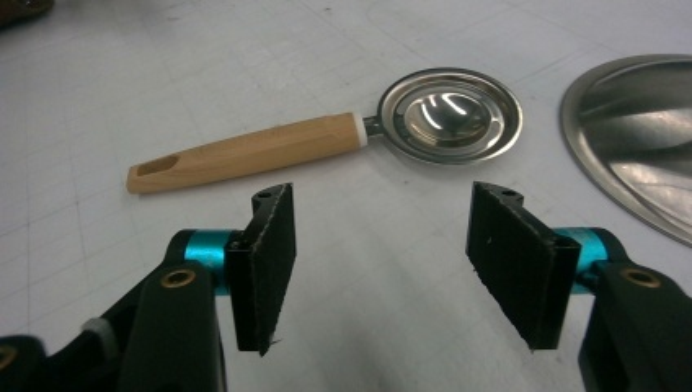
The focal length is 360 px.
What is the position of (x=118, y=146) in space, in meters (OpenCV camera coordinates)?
(-0.136, -0.029, 0.210)

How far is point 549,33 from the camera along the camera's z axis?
0.243 meters

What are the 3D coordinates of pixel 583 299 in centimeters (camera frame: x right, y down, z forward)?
(8.0, 3.5, 11.9)

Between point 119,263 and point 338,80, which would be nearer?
point 119,263

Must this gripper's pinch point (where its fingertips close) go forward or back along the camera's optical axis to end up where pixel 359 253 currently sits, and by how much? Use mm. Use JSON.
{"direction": "forward", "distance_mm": 39}

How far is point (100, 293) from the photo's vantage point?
15.0 centimetres

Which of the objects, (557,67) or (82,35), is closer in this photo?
(557,67)

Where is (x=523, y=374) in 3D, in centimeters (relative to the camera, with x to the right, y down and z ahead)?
(5.9, 6.0, 11.7)

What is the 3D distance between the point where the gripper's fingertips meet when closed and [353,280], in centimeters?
4.2

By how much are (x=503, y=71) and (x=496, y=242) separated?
0.568 ft

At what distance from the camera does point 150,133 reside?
8.45 inches

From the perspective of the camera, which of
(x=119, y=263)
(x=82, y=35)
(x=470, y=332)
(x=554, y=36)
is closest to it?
(x=470, y=332)

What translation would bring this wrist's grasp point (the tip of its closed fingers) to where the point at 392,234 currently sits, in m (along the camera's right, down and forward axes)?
(0.012, 0.010, 0.043)

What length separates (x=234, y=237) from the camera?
77mm

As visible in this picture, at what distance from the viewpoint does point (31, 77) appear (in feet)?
0.881

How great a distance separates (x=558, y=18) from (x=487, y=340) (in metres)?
0.243

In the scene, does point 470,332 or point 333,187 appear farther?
point 333,187

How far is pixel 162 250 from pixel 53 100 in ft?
0.576

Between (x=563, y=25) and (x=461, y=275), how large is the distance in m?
0.214

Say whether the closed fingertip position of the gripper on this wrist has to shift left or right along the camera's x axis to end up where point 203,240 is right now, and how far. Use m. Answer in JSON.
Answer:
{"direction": "left", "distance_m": 0.040}

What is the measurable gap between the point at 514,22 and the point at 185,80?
9.43 inches

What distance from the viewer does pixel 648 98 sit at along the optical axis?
0.611 ft

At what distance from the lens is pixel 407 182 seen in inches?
6.80

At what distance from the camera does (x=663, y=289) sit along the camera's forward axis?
0.199 feet

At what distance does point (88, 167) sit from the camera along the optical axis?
200 mm

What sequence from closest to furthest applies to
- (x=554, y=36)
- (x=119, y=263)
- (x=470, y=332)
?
(x=470, y=332)
(x=119, y=263)
(x=554, y=36)

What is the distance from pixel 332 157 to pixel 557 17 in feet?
0.672
